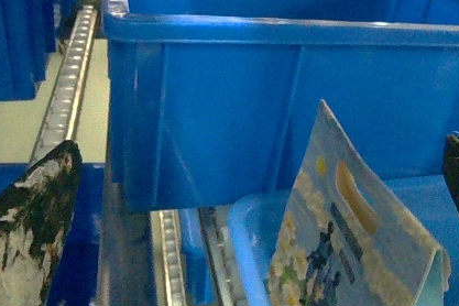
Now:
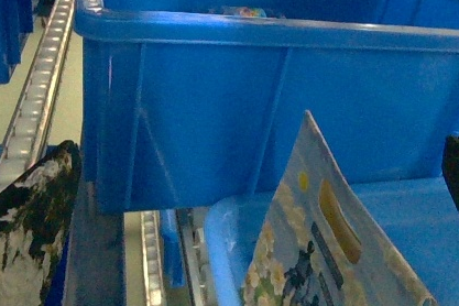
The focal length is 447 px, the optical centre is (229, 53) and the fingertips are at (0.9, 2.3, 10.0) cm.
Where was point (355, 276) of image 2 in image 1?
[373, 245]
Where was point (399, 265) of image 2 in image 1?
[411, 225]
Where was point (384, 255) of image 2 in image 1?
[398, 218]
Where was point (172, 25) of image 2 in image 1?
[193, 26]
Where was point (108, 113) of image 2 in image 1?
[134, 113]
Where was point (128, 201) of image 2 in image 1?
[154, 199]
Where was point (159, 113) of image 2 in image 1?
[182, 112]
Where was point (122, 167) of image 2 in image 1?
[149, 166]
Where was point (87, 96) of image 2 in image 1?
[114, 97]
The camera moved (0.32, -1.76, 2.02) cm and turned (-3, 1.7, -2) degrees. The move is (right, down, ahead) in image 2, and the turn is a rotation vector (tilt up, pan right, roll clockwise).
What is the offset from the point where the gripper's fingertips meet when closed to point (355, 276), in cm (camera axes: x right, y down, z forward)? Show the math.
Match in image 1: (373, 245)
Lens distortion: small
Corrected for the turn = (373, 245) rotated by (3, -1.7, 2) degrees = (350, 221)
Parallax in y = 221 - 276 = -55 px
Pixels from centre = 221 - 53 = 168 px
Depth = (focal length * move down - pixels from centre * move ahead) / parallax = (447 * (-1.76) - 168 * 2.02) / (-55) = (-786.72 - 339.36) / (-55) = -1126.08 / (-55) = 20.5 cm
Right of the camera = (x - centre x) * depth / focal length = (355 - 229) * 20.5 / 447 = 5.8 cm
Down from the camera = (y - centre y) * depth / focal length = (276 - 53) * 20.5 / 447 = 10.2 cm
From the fingertips = (right, down, depth) - fingertips = (5.8, 10.2, 20.5) - (0.9, 2.3, 10.0) = (4.9, 7.9, 10.5) cm
Between the fingers? no
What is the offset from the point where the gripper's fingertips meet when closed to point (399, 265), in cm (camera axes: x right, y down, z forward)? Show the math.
Match in image 1: (411, 225)
Lens distortion: small
Corrected for the turn = (411, 225) rotated by (3, -1.7, 2) degrees = (387, 203)
Parallax in y = 203 - 265 = -62 px
Pixels from centre = 203 - 53 = 150 px
Depth = (focal length * move down - pixels from centre * move ahead) / parallax = (447 * (-1.76) - 150 * 2.02) / (-62) = (-786.72 - 303) / (-62) = -1089.72 / (-62) = 17.6 cm
Right of the camera ≈ 6.7 cm
Down from the camera ≈ 8.5 cm
From the fingertips = (right, down, depth) - fingertips = (6.7, 8.5, 17.6) - (0.9, 2.3, 10.0) = (5.8, 6.2, 7.6) cm
Between the fingers? no
